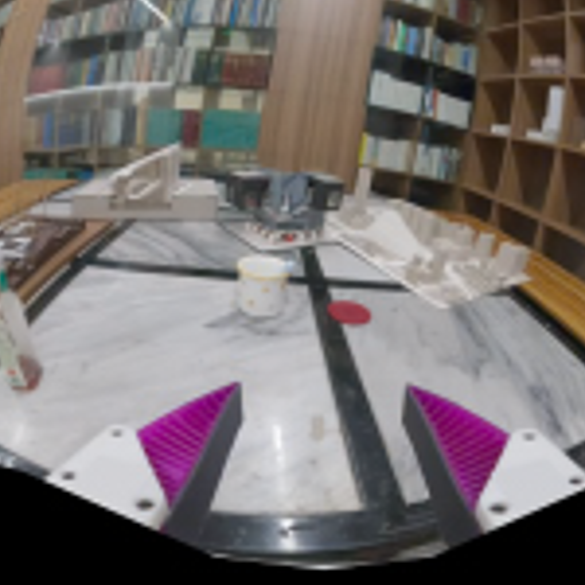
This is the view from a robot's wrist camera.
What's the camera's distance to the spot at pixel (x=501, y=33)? 67.8 in.
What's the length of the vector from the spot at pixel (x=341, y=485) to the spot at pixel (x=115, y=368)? 13.9 in.
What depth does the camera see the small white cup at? 23.4 in.
